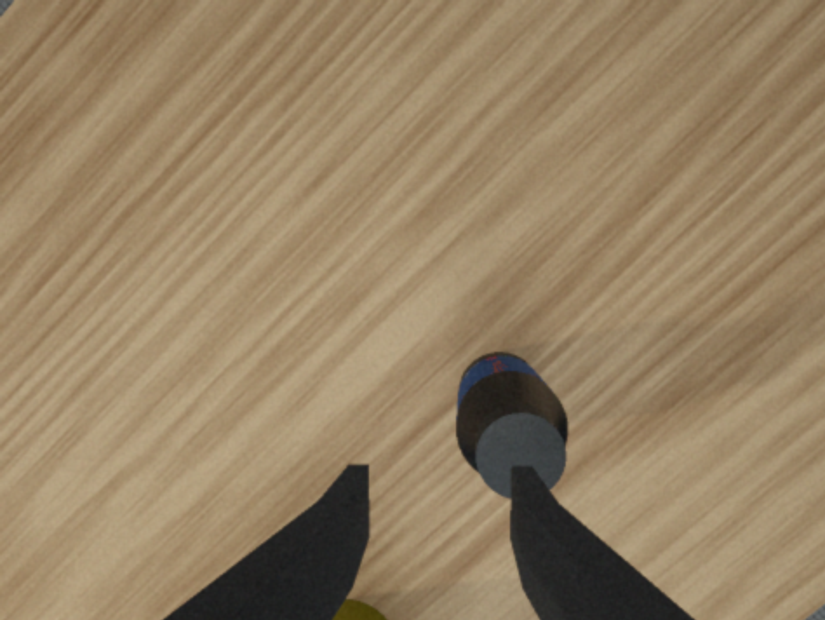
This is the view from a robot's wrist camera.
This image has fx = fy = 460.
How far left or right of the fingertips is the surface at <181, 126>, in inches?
My estimate is 5.4 inches left.
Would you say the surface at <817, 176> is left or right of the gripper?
Hmm, right.
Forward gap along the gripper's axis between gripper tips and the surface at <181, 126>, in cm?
I'd say 13.5 centimetres.
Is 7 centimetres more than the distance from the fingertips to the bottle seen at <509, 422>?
yep
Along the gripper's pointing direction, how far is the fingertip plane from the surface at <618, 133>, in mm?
I'd say 127 millimetres.
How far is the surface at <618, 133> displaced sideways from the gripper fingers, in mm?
About 88 millimetres right, I think.
